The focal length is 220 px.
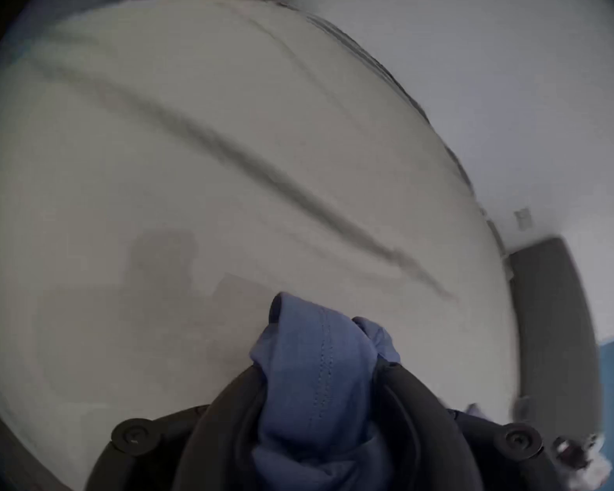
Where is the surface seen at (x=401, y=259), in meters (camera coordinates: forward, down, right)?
(0.309, 0.020, 0.140)

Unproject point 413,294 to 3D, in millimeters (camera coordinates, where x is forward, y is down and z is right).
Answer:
(297, 72, 157)

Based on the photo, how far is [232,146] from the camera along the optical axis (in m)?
0.210

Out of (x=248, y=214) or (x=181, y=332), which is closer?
(x=181, y=332)

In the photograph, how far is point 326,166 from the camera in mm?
285

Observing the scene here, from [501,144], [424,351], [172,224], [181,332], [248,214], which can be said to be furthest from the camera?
[501,144]

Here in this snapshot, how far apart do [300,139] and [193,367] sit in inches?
10.93

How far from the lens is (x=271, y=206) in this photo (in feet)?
0.697

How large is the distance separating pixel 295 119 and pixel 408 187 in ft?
0.913

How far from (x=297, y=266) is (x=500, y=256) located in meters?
1.501

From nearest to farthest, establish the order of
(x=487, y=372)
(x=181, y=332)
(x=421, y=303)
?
(x=181, y=332) < (x=421, y=303) < (x=487, y=372)

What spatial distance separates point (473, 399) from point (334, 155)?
572mm

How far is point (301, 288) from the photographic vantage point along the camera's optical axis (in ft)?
0.651

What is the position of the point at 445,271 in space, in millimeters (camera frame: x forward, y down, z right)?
(397, 51, 285)

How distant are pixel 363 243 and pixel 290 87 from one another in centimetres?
28.6

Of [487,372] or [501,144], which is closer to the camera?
[487,372]

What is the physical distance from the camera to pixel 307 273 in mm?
208

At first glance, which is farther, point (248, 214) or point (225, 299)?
point (248, 214)

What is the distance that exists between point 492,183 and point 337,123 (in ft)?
3.930

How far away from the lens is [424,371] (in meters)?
0.252

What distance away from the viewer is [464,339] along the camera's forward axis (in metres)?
0.360

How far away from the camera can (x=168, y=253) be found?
5.73 inches

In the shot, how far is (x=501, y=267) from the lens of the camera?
0.951 metres
